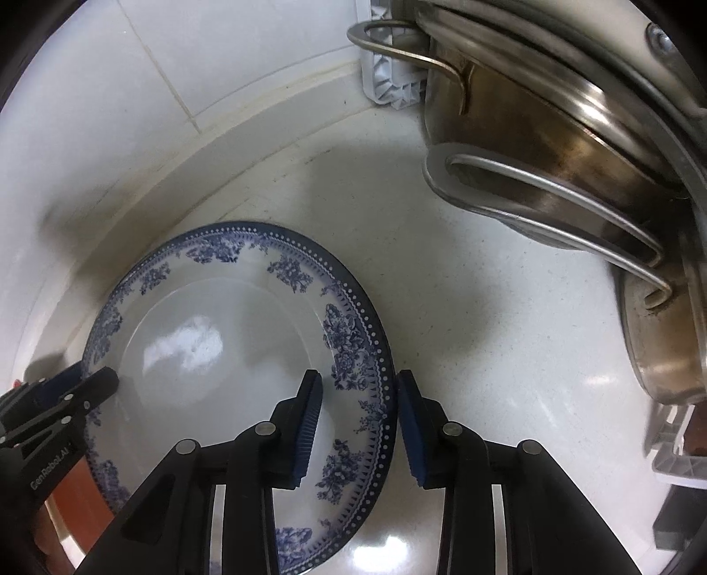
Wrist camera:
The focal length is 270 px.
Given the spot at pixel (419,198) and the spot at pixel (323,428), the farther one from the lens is the spot at pixel (419,198).
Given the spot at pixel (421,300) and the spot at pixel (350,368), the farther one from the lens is the spot at pixel (421,300).
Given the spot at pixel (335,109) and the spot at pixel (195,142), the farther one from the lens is the spot at pixel (335,109).
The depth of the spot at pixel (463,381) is 13.0 cm.
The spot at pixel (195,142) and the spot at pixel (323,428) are 18.7 cm apart.
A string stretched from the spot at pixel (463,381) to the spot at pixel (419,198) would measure 11.1 cm.
